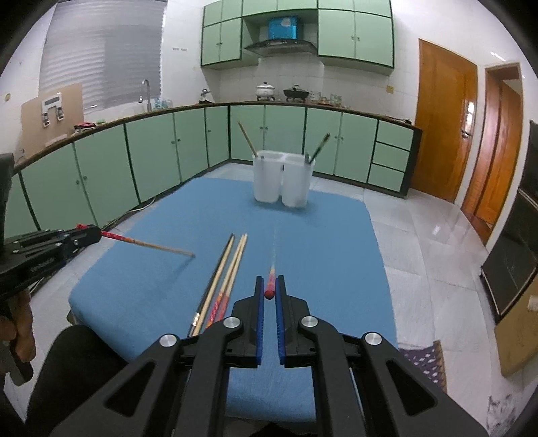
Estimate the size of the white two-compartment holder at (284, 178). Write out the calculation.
True size: about 14.3 cm
Edges: (253, 173), (309, 183)
Size in the image = sqrt((309 - 253)^2 + (183 - 173)^2) = 57 px
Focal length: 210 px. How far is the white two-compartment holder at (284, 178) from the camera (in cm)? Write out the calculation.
Depth = focal length * true size / size in the image = 210 * 14.3 / 57 = 52.7 cm
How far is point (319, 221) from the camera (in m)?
0.485
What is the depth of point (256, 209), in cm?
51.8
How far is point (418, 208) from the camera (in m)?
1.702
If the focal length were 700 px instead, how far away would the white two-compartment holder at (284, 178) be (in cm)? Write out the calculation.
Depth = focal length * true size / size in the image = 700 * 14.3 / 57 = 175.6 cm
